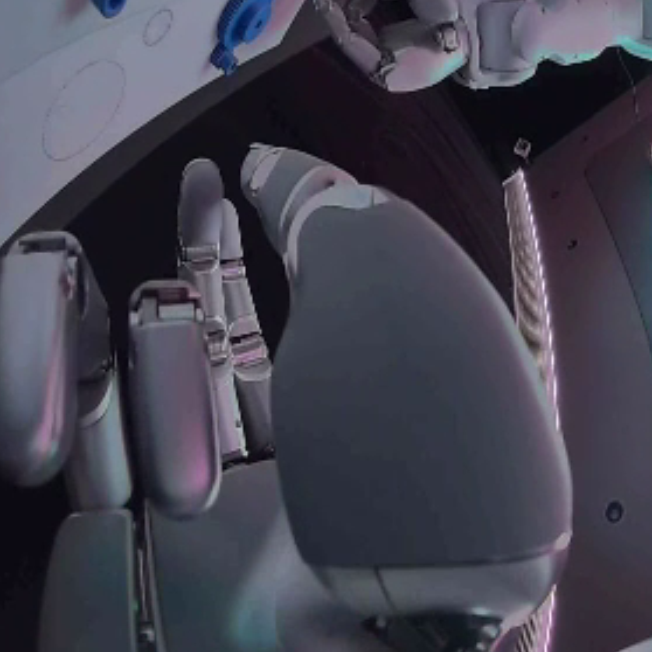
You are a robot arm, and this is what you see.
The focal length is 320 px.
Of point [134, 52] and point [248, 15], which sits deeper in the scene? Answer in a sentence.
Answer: Given point [134, 52] and point [248, 15], the farther one from the lens is point [248, 15].
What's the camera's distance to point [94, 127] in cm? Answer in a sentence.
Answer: Relative to the camera, point [94, 127] sits at a depth of 14.7 cm.
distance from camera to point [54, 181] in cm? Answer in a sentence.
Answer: In this image, the depth of point [54, 181] is roughly 14.2 cm.
